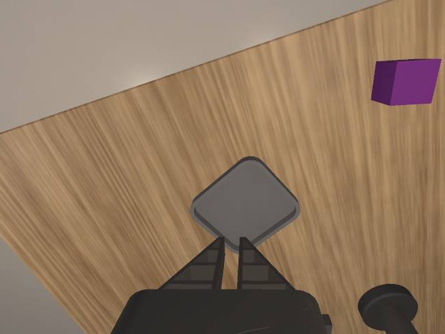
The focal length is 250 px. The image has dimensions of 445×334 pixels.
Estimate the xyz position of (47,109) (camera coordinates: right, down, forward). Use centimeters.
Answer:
(-69.0, -23.3, 106.7)

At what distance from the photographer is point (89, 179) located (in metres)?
0.346

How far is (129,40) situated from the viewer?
0.933m

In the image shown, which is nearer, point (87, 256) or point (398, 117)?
point (398, 117)

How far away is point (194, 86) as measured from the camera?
0.286 metres

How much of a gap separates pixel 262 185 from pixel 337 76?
15.8 cm

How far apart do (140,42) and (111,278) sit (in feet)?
2.699

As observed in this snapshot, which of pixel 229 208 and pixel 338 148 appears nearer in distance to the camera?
pixel 338 148

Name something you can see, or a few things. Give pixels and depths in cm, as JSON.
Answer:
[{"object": "block", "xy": [405, 81], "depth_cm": 22.3}, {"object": "tray", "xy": [245, 204], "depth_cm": 33.8}]

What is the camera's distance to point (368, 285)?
1.252 feet

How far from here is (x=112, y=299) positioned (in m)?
0.437

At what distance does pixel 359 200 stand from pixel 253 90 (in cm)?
20.9

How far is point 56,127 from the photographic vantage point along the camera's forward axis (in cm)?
32.1

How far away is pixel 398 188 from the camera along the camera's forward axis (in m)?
0.311

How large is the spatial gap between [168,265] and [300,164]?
258mm

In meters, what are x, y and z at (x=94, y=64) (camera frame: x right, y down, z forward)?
(-0.472, -0.383, 0.980)

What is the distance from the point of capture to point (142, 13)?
894 mm

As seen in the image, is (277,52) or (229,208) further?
(229,208)
